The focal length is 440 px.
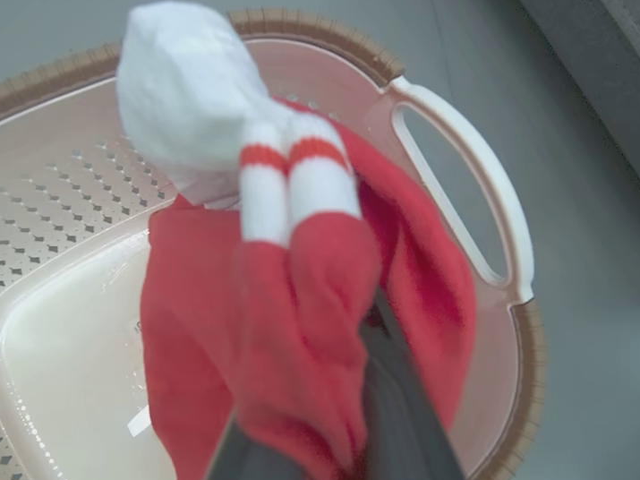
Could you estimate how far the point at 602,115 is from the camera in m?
0.330

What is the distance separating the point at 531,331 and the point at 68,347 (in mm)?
282

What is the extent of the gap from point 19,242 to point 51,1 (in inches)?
8.27

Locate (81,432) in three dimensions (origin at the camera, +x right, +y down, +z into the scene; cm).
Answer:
(-15.4, 12.5, 28.6)

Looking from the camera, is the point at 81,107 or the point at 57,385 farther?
the point at 57,385

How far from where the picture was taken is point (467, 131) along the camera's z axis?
169mm

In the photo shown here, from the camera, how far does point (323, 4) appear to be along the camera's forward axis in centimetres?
38.4

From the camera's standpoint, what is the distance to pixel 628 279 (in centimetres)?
38.0

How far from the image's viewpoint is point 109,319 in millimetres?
301

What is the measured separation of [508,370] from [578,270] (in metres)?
0.242

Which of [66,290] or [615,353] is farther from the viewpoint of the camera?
[615,353]

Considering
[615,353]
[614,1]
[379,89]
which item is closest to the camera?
[379,89]

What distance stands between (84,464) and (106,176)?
0.184 meters

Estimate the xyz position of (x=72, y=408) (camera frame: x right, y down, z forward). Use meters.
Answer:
(-0.160, 0.110, 0.288)

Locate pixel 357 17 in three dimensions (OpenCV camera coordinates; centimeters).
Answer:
(3.4, -19.8, 38.7)

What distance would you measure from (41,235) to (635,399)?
1.557 ft

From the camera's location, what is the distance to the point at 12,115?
0.616ft

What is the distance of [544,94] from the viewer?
0.402 meters

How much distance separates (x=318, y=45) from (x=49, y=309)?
244 millimetres

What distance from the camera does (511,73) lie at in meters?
0.402

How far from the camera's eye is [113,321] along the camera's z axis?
30.2cm

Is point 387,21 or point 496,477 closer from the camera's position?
point 496,477

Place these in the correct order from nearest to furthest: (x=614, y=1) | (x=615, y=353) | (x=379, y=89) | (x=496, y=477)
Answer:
1. (x=496, y=477)
2. (x=379, y=89)
3. (x=614, y=1)
4. (x=615, y=353)
